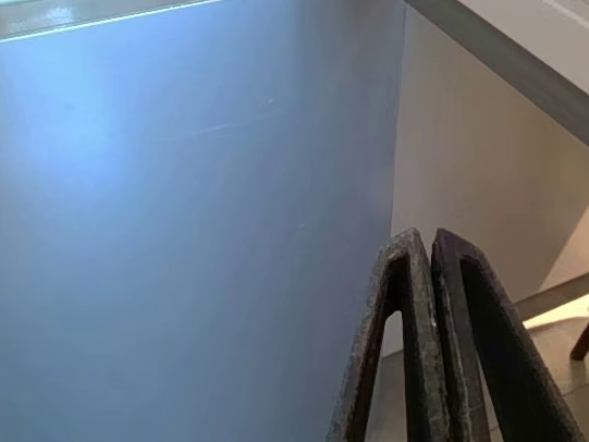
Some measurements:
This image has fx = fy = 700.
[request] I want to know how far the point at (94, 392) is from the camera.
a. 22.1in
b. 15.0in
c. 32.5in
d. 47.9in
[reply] c
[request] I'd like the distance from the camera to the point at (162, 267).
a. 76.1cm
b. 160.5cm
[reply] a
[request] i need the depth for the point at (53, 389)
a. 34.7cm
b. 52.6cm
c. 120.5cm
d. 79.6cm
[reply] d
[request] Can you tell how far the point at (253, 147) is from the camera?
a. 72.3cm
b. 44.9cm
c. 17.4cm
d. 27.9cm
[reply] a
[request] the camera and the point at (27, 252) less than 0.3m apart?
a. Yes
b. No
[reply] b
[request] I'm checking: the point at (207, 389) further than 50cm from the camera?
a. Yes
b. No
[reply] a
